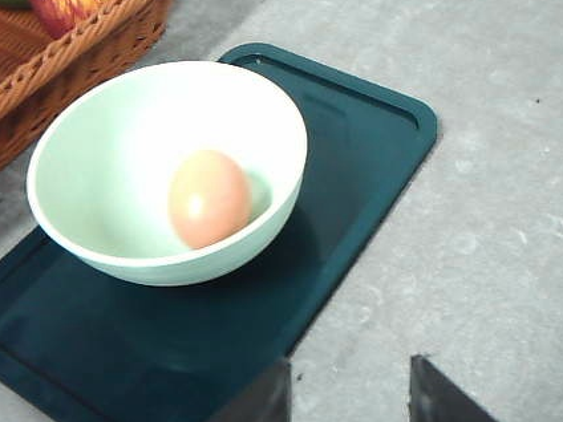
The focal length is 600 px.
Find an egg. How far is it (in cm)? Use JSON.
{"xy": [209, 189], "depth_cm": 30.2}
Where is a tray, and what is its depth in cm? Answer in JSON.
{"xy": [129, 364], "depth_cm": 29.3}
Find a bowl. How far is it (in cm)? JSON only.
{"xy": [105, 161], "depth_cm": 32.0}
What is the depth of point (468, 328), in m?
0.305
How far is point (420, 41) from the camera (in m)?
0.435
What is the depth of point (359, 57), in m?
0.427
